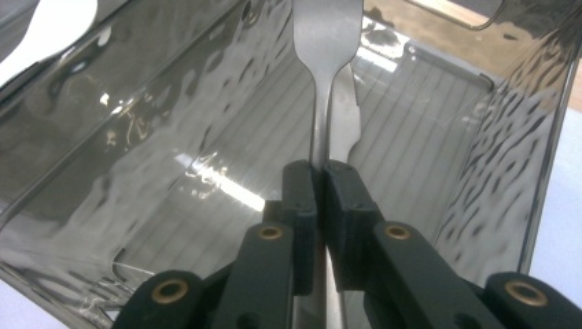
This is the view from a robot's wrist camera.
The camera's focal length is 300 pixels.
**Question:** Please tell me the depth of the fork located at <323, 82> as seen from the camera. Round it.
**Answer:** Approx. 9 centimeters.

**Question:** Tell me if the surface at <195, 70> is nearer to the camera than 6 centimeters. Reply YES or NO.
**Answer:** NO.

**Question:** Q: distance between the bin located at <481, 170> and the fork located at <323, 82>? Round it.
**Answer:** Approx. 13 centimeters.

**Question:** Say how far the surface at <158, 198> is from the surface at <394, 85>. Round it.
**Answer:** Approx. 18 centimeters.

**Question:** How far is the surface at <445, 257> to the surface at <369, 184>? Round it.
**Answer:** Approx. 6 centimeters.

